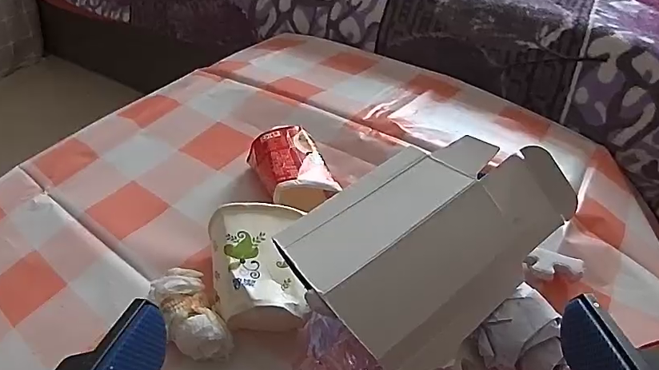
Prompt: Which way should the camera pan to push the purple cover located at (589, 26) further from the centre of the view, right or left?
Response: left

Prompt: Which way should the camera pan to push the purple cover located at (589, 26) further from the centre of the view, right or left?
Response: left

